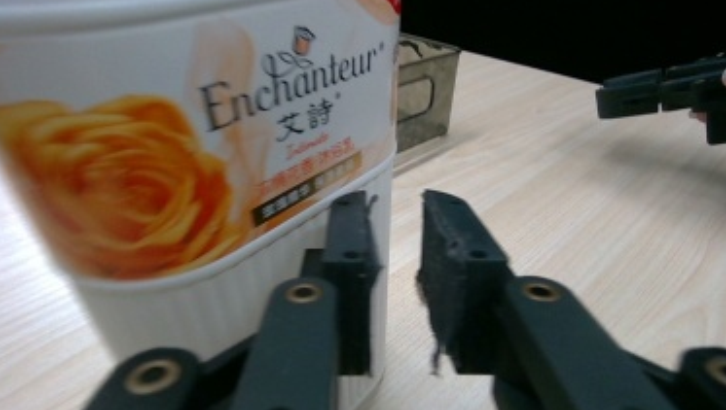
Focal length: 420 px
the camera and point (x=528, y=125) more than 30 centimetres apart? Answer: Yes
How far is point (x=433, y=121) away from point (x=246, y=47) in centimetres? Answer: 31.5
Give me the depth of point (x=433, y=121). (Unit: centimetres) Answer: 38.0
